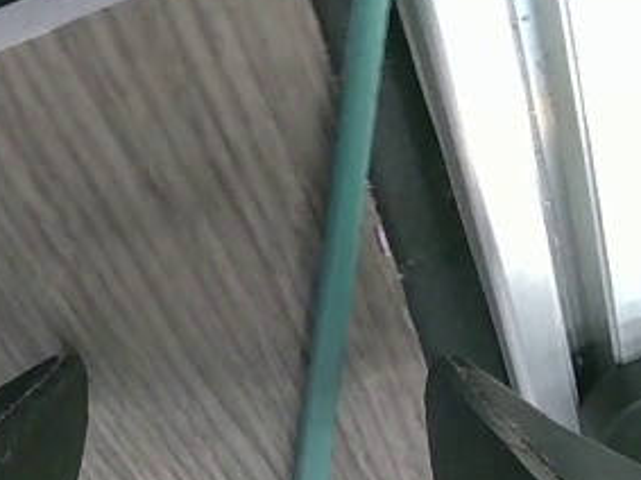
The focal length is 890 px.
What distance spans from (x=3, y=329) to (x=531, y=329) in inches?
3.64

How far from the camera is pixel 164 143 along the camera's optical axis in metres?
0.127

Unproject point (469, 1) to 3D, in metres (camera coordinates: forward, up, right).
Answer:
(0.126, 0.033, 0.021)

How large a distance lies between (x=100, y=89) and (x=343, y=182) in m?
0.038

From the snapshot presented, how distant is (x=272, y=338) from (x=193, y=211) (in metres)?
0.030

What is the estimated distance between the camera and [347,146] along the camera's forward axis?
5.20 inches

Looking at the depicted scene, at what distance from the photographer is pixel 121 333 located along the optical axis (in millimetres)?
145

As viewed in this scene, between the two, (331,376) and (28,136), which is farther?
(331,376)

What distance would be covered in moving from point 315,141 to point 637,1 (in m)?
0.050

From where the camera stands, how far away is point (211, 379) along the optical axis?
0.154 m

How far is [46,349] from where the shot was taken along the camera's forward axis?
0.143 metres

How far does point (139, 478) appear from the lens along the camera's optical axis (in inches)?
6.48

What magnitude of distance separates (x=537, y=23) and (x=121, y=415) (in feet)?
0.309

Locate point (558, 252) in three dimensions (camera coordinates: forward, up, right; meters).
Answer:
(0.156, -0.002, 0.041)

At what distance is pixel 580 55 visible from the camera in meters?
0.134

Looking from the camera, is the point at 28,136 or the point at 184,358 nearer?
the point at 28,136

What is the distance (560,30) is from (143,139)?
2.44 inches

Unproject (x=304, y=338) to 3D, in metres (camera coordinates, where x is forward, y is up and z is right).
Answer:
(0.153, -0.017, -0.003)

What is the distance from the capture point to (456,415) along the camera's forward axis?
5.08 inches

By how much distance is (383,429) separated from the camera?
0.170 metres
